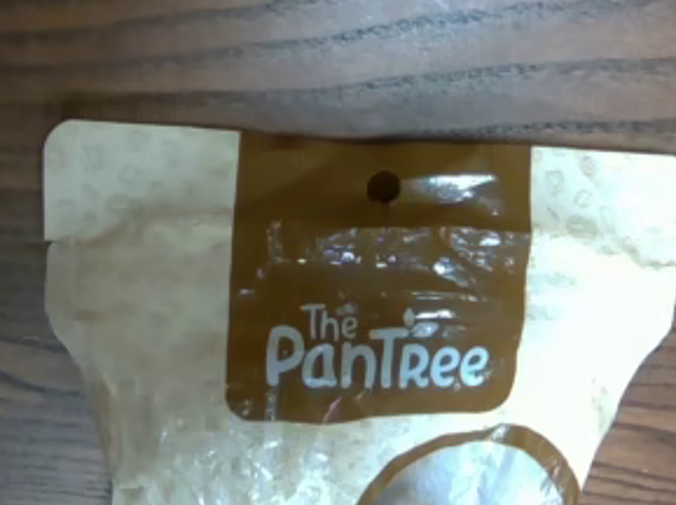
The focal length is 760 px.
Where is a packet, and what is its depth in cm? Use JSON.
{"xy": [359, 316], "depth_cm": 17.3}
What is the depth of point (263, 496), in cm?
18.0
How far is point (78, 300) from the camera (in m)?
0.175
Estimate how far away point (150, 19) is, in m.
0.174
